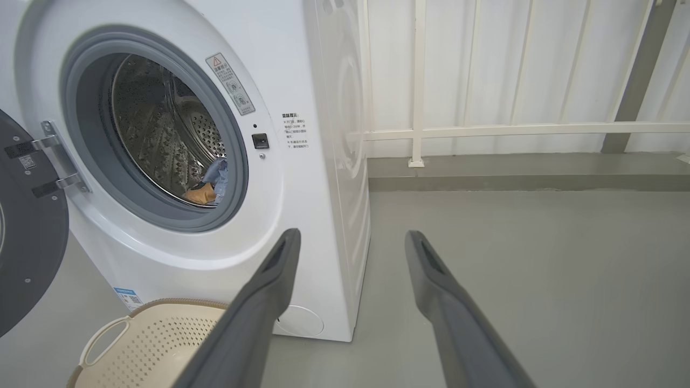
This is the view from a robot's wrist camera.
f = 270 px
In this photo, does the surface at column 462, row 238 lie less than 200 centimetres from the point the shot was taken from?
Yes.

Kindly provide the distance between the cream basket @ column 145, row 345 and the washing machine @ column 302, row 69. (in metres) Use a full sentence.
The real-world distance between the cream basket @ column 145, row 345 and the washing machine @ column 302, row 69 is approximately 0.629 metres.

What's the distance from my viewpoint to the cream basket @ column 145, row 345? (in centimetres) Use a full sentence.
Looking through the camera, the cream basket @ column 145, row 345 is about 53.4 centimetres away.

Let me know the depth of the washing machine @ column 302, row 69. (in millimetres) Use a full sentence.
The distance between the lens and the washing machine @ column 302, row 69 is 300 millimetres.

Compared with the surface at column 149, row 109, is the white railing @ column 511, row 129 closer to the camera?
No.

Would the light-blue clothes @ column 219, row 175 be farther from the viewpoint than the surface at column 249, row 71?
Yes.

